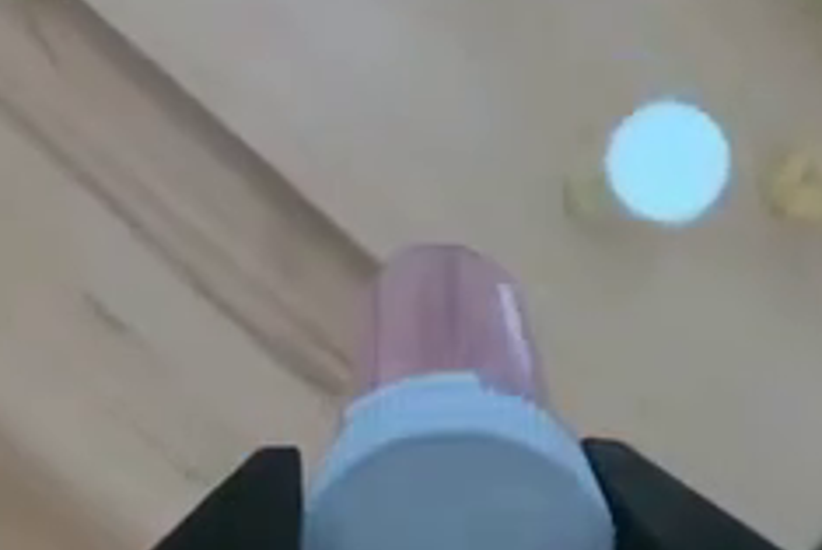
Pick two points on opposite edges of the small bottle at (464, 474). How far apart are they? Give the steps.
True span: about 2.1 cm
Endpoints: (316, 474), (589, 474)
Span in the image = 589 - 316 = 273 px
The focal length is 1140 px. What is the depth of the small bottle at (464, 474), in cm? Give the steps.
Depth = focal length * true span / span in the image = 1140 * 2.1 / 273 = 8.8 cm
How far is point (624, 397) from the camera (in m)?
0.312
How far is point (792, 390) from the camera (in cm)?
31.0
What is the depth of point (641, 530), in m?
0.085
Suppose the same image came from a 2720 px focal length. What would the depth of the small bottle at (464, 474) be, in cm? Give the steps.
Depth = focal length * true span / span in the image = 2720 * 2.1 / 273 = 20.9 cm
